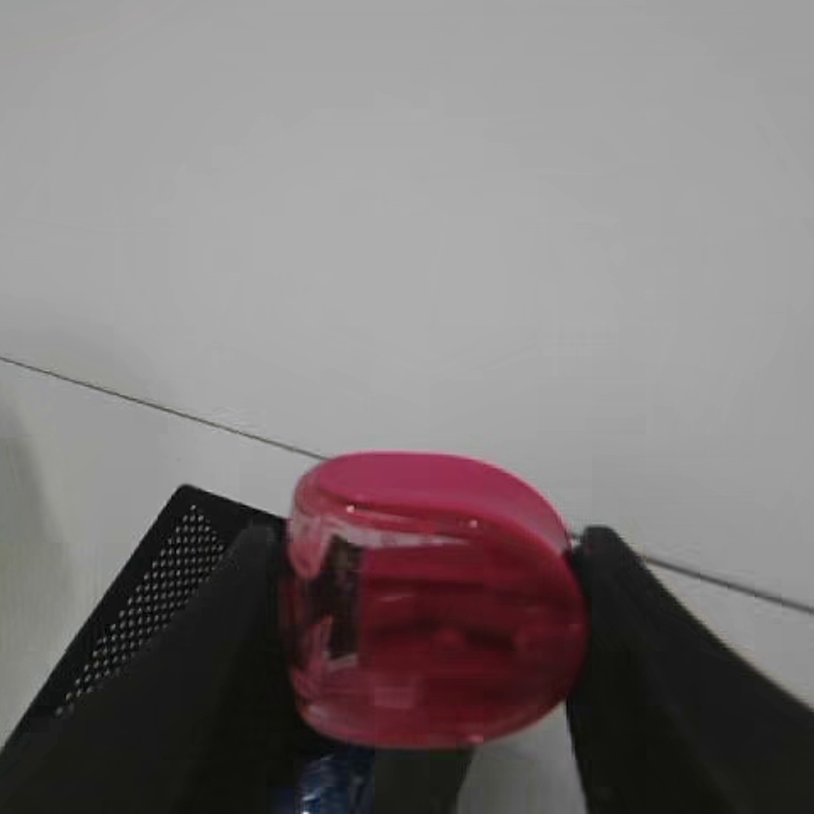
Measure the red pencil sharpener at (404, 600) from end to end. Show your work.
Physical size ≈ 3.6 cm
Opposite edges: (284, 600), (582, 600)
Size in pixels = 582 − 284 = 298 px
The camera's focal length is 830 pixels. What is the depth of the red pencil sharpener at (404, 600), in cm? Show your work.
Depth = focal length × physical size / size in pixels = 830 × 3.6 / 298 = 10.0 cm
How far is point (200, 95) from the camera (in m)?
0.516
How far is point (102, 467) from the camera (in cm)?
34.8
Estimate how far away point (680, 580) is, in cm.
29.1
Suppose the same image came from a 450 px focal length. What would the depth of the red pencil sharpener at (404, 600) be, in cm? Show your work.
Depth = focal length × physical size / size in pixels = 450 × 3.6 / 298 = 5.4 cm
